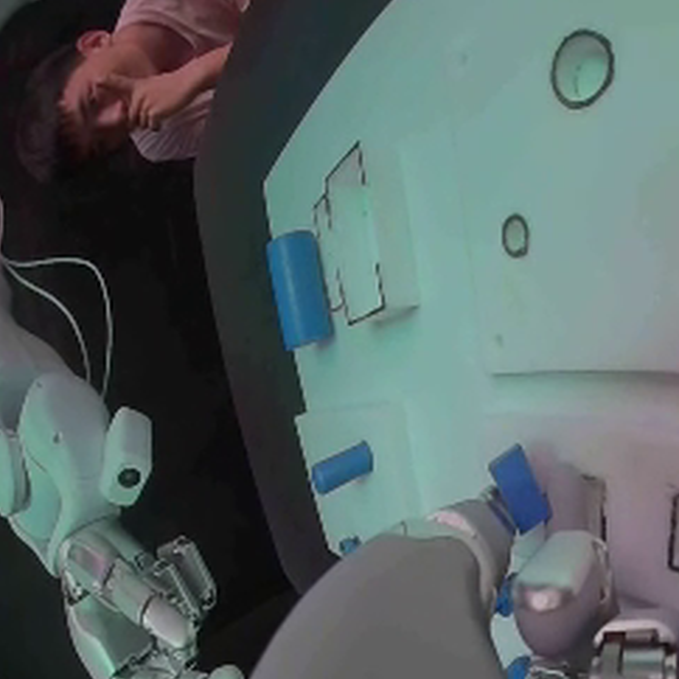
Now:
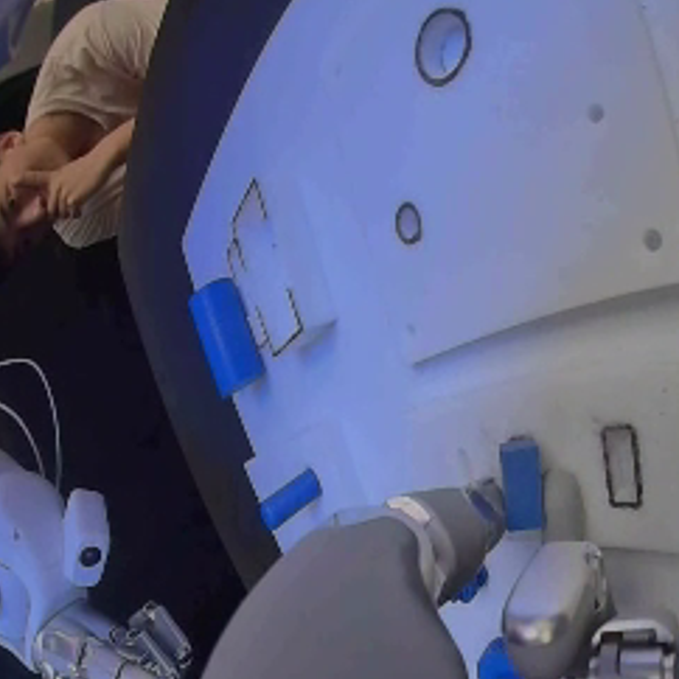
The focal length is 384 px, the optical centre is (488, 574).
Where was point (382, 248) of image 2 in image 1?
[483, 251]
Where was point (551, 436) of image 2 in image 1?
[622, 485]
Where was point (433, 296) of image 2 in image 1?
[529, 315]
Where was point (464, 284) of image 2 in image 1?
[563, 314]
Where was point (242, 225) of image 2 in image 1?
[336, 185]
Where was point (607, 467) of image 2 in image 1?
[672, 531]
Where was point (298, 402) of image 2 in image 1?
[363, 375]
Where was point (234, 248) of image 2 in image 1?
[322, 205]
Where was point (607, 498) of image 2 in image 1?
[666, 559]
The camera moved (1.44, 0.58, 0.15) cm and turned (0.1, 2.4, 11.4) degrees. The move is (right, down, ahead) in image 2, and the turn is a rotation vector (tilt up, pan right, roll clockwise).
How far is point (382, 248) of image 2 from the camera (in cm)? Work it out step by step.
In image 1: (483, 251)
Lens distortion: too large to triangulate
Depth ≈ 12.6 cm
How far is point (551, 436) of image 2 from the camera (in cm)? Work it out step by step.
In image 1: (622, 485)
Lens distortion: too large to triangulate
Depth ≈ 12.9 cm
